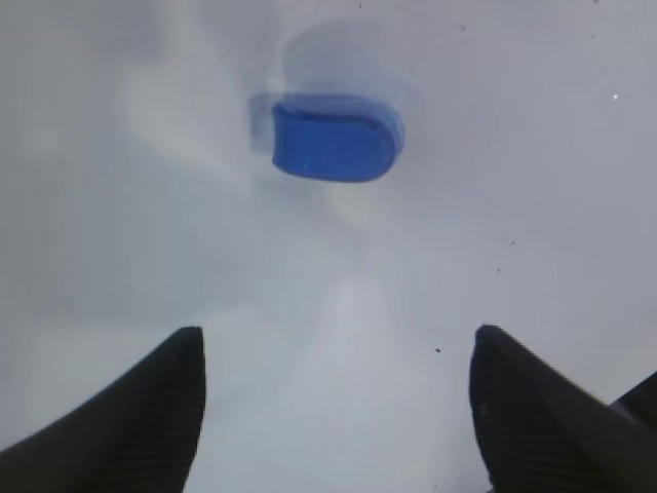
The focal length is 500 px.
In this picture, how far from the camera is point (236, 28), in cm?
It's roughly 16.0 cm from the lens.

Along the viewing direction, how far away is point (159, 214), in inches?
About 7.4 in.

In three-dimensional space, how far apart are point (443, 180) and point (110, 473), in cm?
Approximately 13.5 cm.

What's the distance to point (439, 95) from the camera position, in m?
It's roughly 0.164 m from the lens.

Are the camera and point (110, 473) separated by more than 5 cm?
yes

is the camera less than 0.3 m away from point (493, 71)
yes

